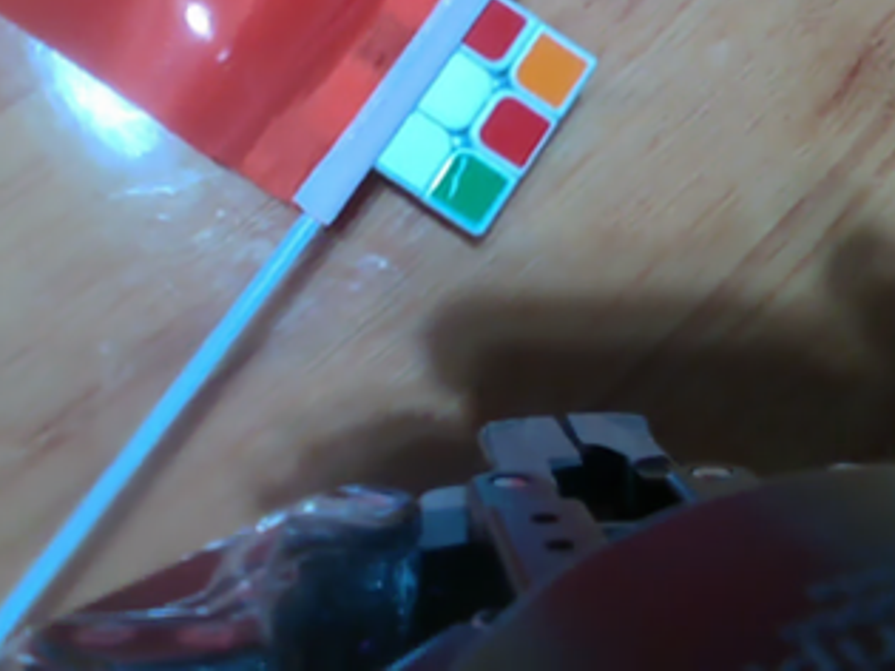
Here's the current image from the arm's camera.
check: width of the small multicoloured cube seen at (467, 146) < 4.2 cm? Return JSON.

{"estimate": true}

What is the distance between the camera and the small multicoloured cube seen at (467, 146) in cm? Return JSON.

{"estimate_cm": 32.5}

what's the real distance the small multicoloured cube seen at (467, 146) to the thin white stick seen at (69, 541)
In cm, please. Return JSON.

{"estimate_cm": 16.8}

